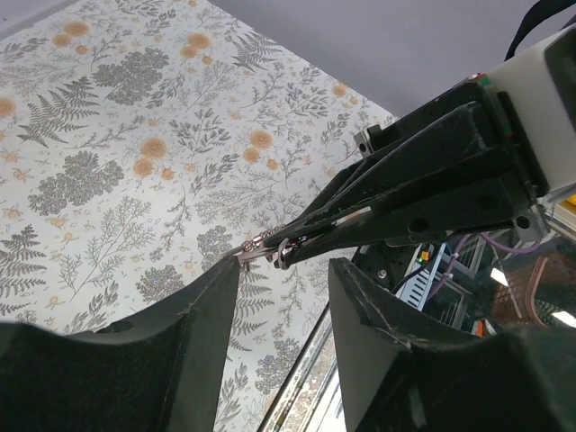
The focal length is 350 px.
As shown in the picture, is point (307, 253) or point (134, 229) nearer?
point (307, 253)

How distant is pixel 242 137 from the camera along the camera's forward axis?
618mm

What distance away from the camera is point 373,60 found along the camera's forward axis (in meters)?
0.72

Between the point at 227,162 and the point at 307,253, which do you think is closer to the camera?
the point at 307,253

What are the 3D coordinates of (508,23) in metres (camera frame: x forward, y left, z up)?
(0.562, -0.356, 0.320)

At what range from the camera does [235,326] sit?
47.5 cm

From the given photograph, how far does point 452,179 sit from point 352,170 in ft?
0.24

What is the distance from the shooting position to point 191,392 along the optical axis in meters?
0.08

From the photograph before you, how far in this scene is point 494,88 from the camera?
14.9 centimetres

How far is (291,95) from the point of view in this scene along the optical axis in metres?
0.69

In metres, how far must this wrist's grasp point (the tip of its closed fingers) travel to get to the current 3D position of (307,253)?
0.04

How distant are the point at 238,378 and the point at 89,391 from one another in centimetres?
44.1

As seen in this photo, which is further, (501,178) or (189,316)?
(501,178)

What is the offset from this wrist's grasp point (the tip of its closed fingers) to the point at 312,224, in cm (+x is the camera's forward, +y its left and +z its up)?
(3.3, -1.5, 1.7)

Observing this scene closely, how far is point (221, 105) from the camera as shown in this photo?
2.095 feet

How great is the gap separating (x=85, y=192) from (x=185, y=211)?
14.5cm

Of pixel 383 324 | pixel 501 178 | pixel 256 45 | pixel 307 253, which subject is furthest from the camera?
pixel 256 45

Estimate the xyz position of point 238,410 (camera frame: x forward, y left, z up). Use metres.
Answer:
(0.431, 0.065, -0.236)

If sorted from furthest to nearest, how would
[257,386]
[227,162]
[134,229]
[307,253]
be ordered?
[227,162] → [134,229] → [257,386] → [307,253]

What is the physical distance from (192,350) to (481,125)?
13.6 centimetres

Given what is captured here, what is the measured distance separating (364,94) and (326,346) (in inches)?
21.01

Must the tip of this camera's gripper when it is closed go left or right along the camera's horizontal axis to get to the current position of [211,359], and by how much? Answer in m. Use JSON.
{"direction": "left", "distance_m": 0.019}

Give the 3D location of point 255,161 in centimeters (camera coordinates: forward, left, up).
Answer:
(60.1, 6.0, 10.1)

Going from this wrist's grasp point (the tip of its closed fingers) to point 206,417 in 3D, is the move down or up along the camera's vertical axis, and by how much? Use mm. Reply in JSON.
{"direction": "down", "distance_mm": 36}

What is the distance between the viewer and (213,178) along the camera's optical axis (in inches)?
22.34

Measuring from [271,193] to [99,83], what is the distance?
355mm

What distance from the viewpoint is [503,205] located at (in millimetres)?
142
